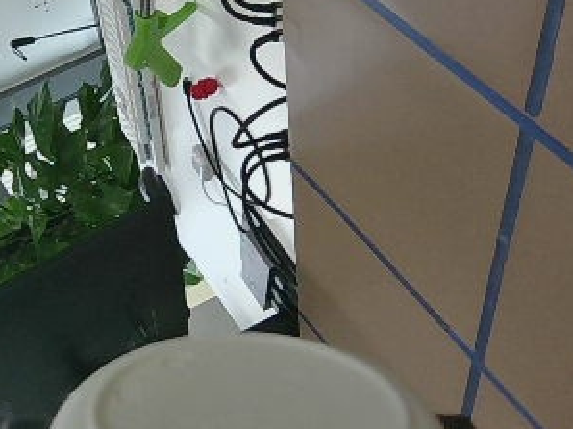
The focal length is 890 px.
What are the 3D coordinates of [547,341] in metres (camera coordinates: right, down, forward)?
(0.157, 0.076, 0.578)

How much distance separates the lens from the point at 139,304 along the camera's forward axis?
1.108 meters

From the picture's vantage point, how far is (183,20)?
1.040 meters

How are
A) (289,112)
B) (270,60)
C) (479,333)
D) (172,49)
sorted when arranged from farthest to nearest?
1. (172,49)
2. (270,60)
3. (289,112)
4. (479,333)

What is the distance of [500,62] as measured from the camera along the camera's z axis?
0.480 meters

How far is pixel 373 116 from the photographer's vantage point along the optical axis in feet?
2.056

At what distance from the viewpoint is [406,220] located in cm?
66.3

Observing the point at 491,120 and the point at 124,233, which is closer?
the point at 491,120

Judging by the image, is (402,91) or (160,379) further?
(402,91)

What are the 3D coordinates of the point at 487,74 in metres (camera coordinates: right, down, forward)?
(0.107, -0.076, 0.495)

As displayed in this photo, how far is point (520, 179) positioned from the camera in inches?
20.47

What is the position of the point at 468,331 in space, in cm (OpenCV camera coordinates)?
(12.6, 8.2, 66.4)

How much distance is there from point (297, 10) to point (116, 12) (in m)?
0.668

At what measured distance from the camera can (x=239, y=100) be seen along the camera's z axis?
106.9 centimetres

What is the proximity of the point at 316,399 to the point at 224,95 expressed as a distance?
3.259 feet

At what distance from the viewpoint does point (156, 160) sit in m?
1.506

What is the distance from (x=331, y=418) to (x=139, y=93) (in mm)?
1267

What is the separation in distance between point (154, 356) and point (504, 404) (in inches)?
22.18

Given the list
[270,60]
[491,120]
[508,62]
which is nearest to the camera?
[508,62]

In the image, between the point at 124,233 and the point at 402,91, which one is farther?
the point at 124,233

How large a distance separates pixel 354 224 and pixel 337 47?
17.4 cm

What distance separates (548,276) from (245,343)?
424 millimetres

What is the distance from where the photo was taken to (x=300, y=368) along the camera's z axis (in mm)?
143
